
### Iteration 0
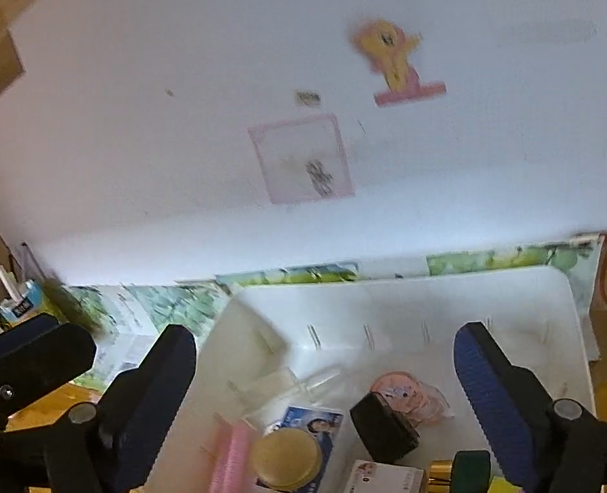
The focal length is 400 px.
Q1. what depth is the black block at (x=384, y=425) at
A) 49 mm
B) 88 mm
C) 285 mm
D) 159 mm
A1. C


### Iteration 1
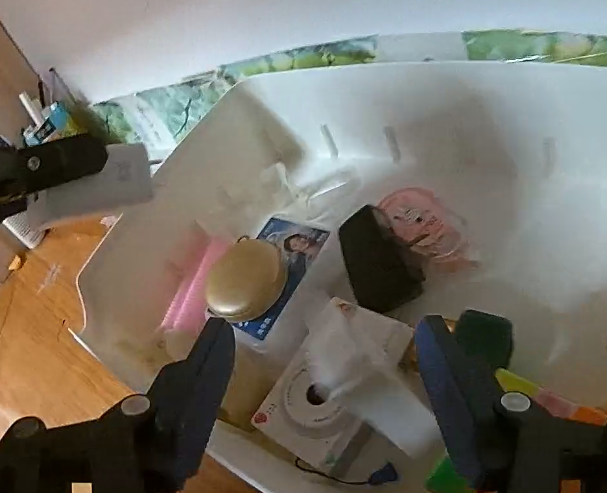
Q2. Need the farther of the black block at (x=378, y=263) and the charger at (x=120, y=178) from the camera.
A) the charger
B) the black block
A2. B

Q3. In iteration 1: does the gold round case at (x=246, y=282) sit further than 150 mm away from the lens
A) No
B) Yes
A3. B

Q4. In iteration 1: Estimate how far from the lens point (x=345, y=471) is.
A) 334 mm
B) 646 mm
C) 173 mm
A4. C

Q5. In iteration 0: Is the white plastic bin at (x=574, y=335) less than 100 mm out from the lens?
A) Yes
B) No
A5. B

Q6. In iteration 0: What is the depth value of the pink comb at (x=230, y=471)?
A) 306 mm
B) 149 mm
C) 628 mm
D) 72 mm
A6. A

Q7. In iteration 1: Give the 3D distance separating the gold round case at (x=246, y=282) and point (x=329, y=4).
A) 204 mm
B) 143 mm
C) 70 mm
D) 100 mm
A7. A

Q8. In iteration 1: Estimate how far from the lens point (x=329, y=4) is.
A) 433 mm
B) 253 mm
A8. B

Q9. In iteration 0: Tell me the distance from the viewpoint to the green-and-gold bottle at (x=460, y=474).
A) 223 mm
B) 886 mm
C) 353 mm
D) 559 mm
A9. A

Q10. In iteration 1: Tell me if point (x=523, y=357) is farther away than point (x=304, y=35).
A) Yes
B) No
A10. B

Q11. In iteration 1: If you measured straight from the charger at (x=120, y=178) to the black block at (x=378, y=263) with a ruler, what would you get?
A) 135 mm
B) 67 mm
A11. A

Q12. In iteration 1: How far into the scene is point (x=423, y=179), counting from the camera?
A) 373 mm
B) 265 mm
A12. B

